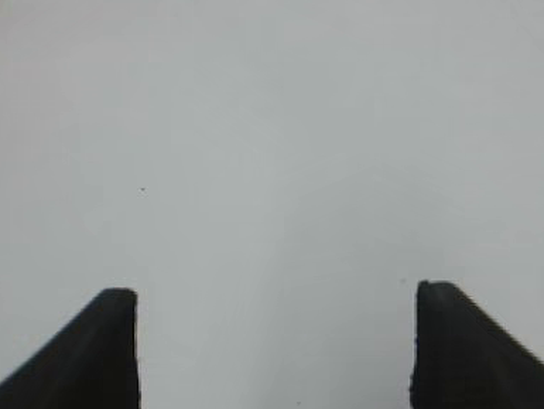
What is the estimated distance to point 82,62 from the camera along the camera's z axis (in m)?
0.463

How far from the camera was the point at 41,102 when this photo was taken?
442 mm

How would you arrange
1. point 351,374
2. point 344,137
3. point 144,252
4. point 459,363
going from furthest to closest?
point 344,137 > point 144,252 > point 351,374 > point 459,363

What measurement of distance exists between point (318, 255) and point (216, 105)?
12.6cm

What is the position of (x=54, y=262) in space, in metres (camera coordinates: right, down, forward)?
(-0.116, 0.031, 0.376)

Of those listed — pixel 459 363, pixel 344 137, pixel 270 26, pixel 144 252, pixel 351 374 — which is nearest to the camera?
pixel 459 363

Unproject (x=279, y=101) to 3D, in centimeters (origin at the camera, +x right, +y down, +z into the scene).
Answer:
(0.5, -6.7, 44.8)

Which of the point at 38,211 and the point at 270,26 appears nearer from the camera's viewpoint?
the point at 38,211

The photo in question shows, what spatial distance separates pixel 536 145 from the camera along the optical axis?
0.430m

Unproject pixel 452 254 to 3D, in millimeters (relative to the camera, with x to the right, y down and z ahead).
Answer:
(101, 27, 384)

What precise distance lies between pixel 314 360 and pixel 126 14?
11.22 inches

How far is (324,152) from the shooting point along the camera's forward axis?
0.424 meters

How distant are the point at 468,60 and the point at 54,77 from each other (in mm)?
277

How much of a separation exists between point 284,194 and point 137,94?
0.401 ft

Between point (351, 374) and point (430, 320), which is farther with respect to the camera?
point (351, 374)

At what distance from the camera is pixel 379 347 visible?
35.1 cm

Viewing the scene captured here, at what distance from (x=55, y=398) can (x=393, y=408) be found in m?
0.274

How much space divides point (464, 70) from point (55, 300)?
0.299 meters

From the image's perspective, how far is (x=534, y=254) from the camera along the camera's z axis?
385 millimetres

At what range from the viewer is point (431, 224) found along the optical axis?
0.395m

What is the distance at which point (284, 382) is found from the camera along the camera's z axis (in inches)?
13.38

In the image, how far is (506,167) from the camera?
0.419 metres

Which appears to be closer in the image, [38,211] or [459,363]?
[459,363]
